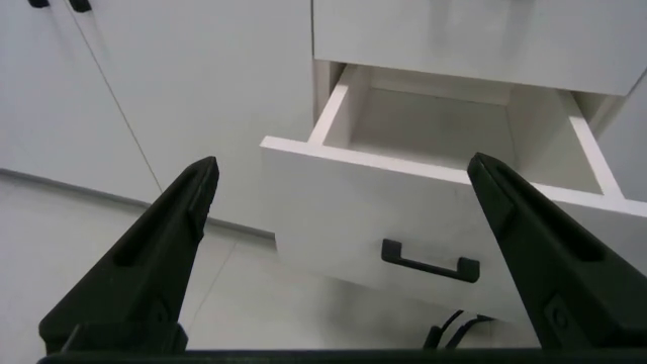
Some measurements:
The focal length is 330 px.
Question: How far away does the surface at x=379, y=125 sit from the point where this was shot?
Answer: 59.3 cm

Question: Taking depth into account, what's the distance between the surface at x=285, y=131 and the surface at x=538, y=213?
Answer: 45.4 cm

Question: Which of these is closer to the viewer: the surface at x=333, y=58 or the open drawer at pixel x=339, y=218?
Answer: The open drawer at pixel x=339, y=218

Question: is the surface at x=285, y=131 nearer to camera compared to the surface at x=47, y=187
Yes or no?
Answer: Yes

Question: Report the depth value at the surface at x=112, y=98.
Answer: 57.7 cm

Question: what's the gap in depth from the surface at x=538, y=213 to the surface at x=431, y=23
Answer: 27.1 cm

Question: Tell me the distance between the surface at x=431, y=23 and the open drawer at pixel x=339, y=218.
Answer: 24.2 cm

